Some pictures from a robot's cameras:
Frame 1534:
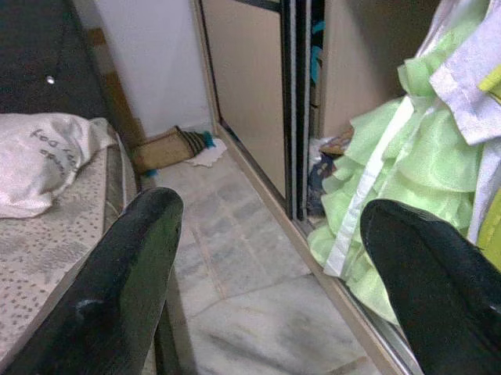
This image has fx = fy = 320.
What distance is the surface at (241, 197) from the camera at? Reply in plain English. The surface at (241, 197) has a depth from the camera of 51.6 inches.
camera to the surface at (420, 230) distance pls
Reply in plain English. In this image, the depth of the surface at (420, 230) is roughly 2.9 inches.
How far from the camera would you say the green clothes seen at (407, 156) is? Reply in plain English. The depth of the green clothes seen at (407, 156) is 20.5 inches.
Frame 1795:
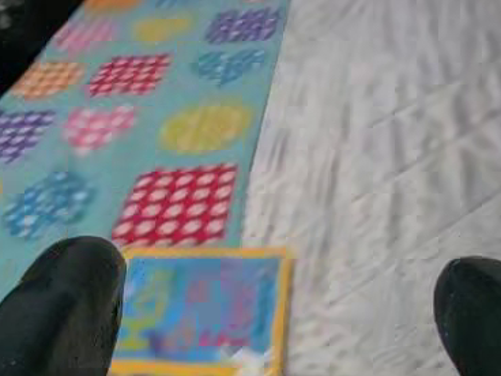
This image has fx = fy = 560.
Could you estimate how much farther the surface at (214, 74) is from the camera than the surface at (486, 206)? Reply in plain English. Relative to the camera, the surface at (214, 74) is deeper than the surface at (486, 206) by 13.1 inches.
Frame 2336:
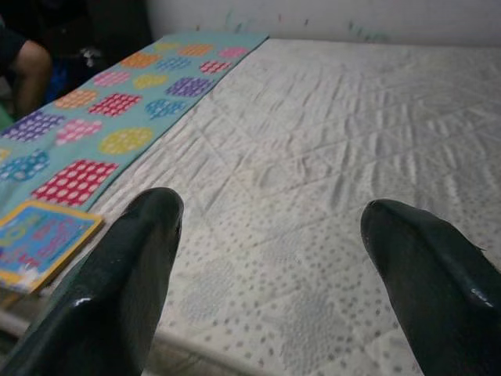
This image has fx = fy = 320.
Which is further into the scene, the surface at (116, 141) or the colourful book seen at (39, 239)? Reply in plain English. In terms of distance to the camera, between the surface at (116, 141) and the colourful book seen at (39, 239) the larger belongs to the surface at (116, 141).
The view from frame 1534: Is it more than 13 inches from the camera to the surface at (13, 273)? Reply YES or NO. YES
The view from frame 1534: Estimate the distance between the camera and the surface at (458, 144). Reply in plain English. The scene depth at the surface at (458, 144) is 18.2 inches.
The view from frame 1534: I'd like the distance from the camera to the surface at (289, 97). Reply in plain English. Along the camera's viewing axis, the surface at (289, 97) is 32.3 inches out.
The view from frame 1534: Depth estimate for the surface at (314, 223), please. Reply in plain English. The z-distance from the camera to the surface at (314, 223) is 40.4 inches.
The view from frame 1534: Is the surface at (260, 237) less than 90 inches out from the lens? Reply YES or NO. YES
